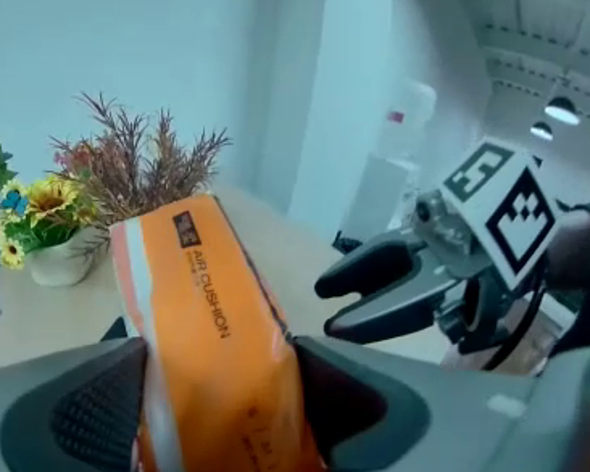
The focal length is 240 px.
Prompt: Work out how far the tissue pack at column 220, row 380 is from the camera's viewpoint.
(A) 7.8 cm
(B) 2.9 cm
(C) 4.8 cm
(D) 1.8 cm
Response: A

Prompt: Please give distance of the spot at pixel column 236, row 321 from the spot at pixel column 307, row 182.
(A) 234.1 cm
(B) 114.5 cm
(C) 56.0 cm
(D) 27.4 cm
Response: B

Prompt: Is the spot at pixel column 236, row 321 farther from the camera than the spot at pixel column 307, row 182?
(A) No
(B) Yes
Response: A

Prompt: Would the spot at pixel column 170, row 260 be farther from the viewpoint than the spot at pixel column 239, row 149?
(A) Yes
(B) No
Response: B

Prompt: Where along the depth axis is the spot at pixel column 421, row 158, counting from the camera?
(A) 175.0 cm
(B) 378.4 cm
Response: A

